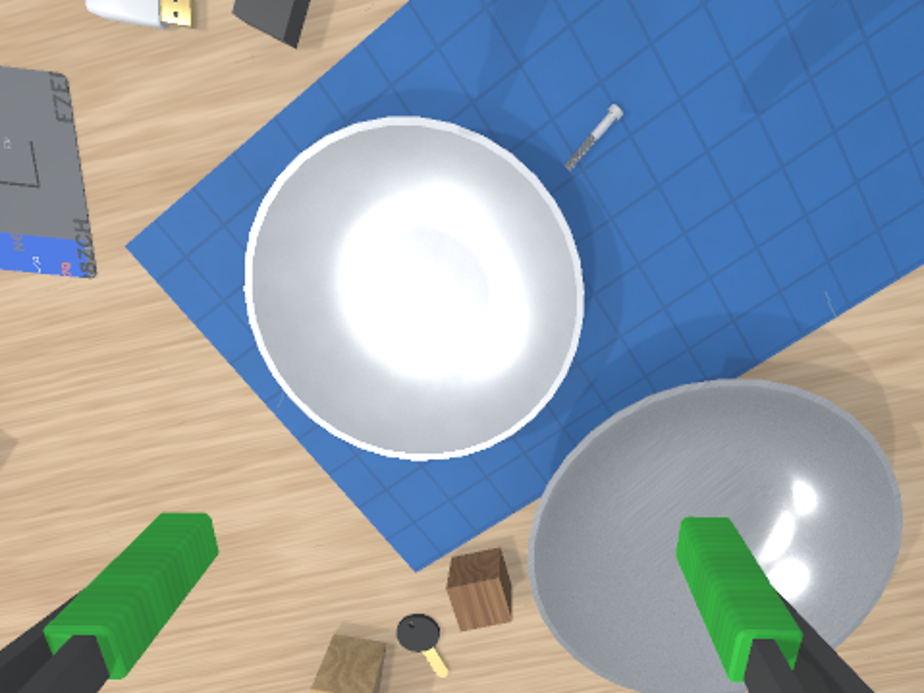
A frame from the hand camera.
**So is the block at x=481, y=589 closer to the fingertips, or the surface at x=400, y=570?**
The block at x=481, y=589

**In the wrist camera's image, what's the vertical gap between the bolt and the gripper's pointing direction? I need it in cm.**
Up: 7.2 centimetres

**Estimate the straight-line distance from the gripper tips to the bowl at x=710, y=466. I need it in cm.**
~23.3 centimetres

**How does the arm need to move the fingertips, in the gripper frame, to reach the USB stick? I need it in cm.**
Left: 13.7 centimetres, then up: 12.1 centimetres, then forward: 19.5 centimetres

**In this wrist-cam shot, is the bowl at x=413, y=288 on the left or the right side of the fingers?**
Left

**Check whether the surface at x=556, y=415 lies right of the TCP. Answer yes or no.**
Yes

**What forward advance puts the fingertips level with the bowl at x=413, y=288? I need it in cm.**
~18.9 centimetres

